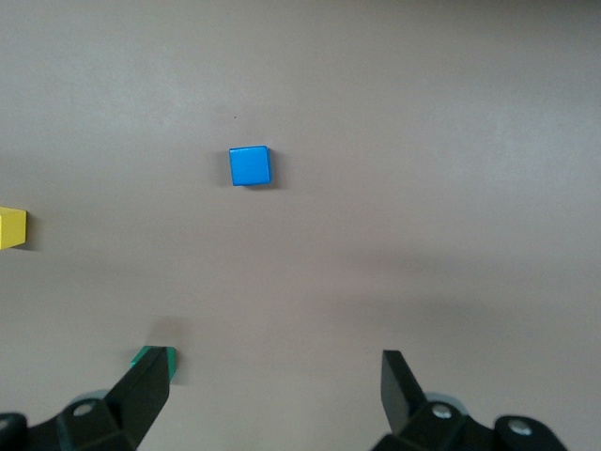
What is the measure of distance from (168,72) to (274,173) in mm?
202

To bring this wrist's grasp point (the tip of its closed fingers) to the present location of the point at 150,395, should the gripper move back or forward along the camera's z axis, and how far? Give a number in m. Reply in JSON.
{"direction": "back", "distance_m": 0.028}

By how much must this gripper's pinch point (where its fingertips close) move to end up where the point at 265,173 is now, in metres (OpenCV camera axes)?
(-0.039, -0.131, 0.317)

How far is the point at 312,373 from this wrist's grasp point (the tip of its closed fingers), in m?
0.466

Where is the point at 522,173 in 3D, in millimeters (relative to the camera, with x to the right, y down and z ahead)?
(328, -80, 539)

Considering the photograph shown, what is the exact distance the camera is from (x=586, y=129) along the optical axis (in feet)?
1.733

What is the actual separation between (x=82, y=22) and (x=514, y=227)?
27.07 inches

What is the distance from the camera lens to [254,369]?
0.590 m

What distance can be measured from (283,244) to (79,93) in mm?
359

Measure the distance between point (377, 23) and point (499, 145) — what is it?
0.247 m

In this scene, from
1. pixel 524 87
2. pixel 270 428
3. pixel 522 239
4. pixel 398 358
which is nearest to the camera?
pixel 398 358

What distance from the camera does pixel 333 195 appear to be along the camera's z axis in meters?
0.539

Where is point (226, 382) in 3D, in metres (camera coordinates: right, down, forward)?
(-0.125, 0.256, 0.593)

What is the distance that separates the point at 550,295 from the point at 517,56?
368 millimetres

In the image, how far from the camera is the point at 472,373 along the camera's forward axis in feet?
1.960

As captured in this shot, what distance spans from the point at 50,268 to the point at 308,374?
43.7 centimetres

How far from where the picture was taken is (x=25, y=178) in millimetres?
527

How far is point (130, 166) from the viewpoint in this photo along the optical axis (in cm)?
52.6

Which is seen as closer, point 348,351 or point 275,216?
point 275,216

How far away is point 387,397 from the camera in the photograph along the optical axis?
0.138 m

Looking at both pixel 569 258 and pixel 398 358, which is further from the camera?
pixel 569 258

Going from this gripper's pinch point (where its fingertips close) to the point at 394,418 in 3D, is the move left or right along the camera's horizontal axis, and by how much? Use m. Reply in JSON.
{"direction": "right", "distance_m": 0.044}

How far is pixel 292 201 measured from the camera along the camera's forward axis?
1.770 feet

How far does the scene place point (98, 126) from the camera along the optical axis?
51.5cm

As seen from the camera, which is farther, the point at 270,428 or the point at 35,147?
the point at 270,428

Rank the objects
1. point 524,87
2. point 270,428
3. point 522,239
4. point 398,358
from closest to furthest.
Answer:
point 398,358, point 524,87, point 522,239, point 270,428

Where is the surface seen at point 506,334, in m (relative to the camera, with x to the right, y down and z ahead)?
(0.331, 0.174, 0.585)
